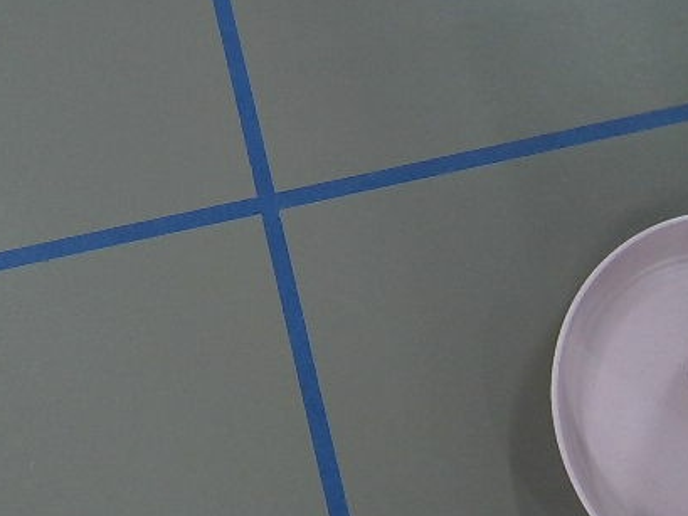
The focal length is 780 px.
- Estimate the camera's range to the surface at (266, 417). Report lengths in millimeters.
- 400 millimeters
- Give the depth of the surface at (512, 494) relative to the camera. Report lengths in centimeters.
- 39.7 centimeters
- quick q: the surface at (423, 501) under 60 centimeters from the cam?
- yes
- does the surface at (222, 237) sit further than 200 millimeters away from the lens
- yes
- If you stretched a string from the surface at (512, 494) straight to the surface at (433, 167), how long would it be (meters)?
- 0.179 meters
